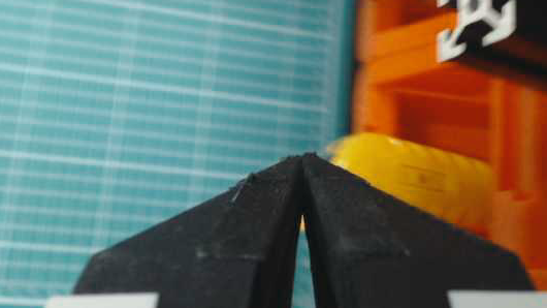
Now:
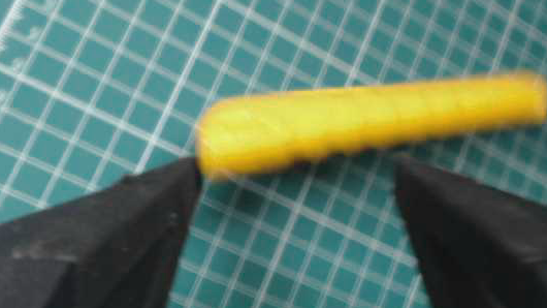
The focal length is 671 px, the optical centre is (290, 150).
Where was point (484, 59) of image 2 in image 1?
out of view
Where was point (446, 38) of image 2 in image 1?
out of view
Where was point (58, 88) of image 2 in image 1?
out of view
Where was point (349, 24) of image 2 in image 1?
out of view
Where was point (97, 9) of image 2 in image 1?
out of view
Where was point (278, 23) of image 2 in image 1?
out of view
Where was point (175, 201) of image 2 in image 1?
on the gripper
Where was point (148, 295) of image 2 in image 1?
on the gripper
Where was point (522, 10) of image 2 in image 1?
out of view
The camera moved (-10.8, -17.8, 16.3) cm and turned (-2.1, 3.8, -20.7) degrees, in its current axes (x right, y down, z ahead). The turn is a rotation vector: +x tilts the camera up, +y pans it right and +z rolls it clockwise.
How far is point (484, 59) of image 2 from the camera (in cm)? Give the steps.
Same point in image 1: out of view, so can't triangulate
Depth by eye ≈ 23.7 cm
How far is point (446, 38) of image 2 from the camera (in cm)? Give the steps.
Same point in image 1: out of view, so can't triangulate
Depth by eye ≈ 23.2 cm
